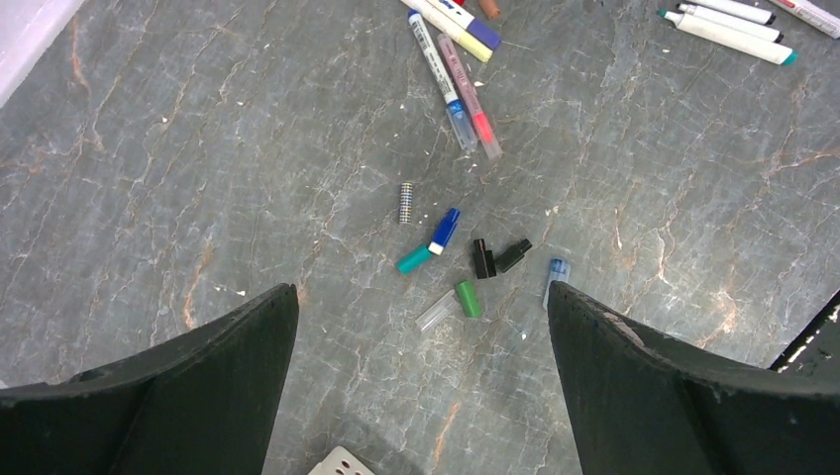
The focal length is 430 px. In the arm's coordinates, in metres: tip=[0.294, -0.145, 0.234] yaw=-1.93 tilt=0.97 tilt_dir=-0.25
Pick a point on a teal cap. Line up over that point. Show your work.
Teal cap: pixel (409, 262)
Spot straight below the gripper: (464, 280)
Offset right in the picture ~ -0.046 m
Offset up in the picture ~ 0.015 m
Picture right, in the arm's axes = (cos(yaw), sin(yaw)) = (cos(-1.93), sin(-1.93)) = (-0.352, -0.936)
Picture up, in the arm's axes = (-sin(yaw), cos(yaw)) = (0.936, -0.352)
Move = offset right * picture right + offset up * picture up = -0.046 * (-0.352, -0.936) + 0.015 * (0.936, -0.352) = (0.030, 0.038) m
Target = tip + move = (0.294, -0.145) + (0.030, 0.038) = (0.324, -0.107) m
Distance to move = sqrt(0.030**2 + 0.038**2) = 0.048 m
Lined up before the move (within 0.02 m)? 0.048 >= 0.02, so no
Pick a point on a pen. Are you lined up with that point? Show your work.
Pen: pixel (485, 134)
Spot straight below the gripper: (464, 280)
Offset right in the picture ~ 0.020 m
Offset up in the picture ~ 0.123 m
Picture right, in the arm's axes = (cos(yaw), sin(yaw)) = (cos(-1.93), sin(-1.93)) = (-0.352, -0.936)
Picture up, in the arm's axes = (-sin(yaw), cos(yaw)) = (0.936, -0.352)
Move = offset right * picture right + offset up * picture up = 0.020 * (-0.352, -0.936) + 0.123 * (0.936, -0.352) = (0.108, -0.062) m
Target = tip + move = (0.294, -0.145) + (0.108, -0.062) = (0.402, -0.207) m
Distance to move = sqrt(0.108**2 + (-0.062)**2) = 0.125 m
Lined up (within 0.02 m)? 0.125 >= 0.02, so no
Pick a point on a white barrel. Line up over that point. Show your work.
White barrel: pixel (762, 32)
Spot straight below the gripper: (464, 280)
Offset right in the picture ~ 0.242 m
Offset up in the picture ~ 0.198 m
Picture right, in the arm's axes = (cos(yaw), sin(yaw)) = (cos(-1.93), sin(-1.93)) = (-0.352, -0.936)
Picture up, in the arm's axes = (-sin(yaw), cos(yaw)) = (0.936, -0.352)
Move = offset right * picture right + offset up * picture up = 0.242 * (-0.352, -0.936) + 0.198 * (0.936, -0.352) = (0.100, -0.296) m
Target = tip + move = (0.294, -0.145) + (0.100, -0.296) = (0.394, -0.441) m
Distance to move = sqrt(0.100**2 + (-0.296)**2) = 0.312 m
Lined up before the move (within 0.02 m)? 0.312 >= 0.02, so no
